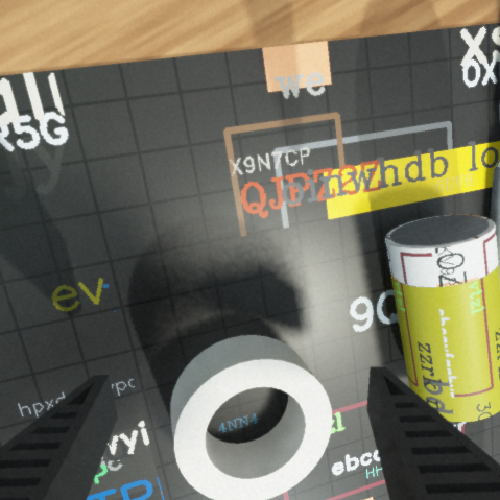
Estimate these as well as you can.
Vertical misalignment, gripper frame, to the roll of tape at (264, 454): how much and which way?
(1) down by 3.6cm
(2) up by 3.6cm
(1)
am i left of the battery at (451, 313)
(1) Yes
(2) No
(1)
how far sideways is the point at (66, 329) from the tool tip
(1) right by 5.2cm
(2) left by 5.2cm
(2)
Say whether the point at (282, 384) is less than 3cm from the pincer tips.
(1) Yes
(2) No
(1)
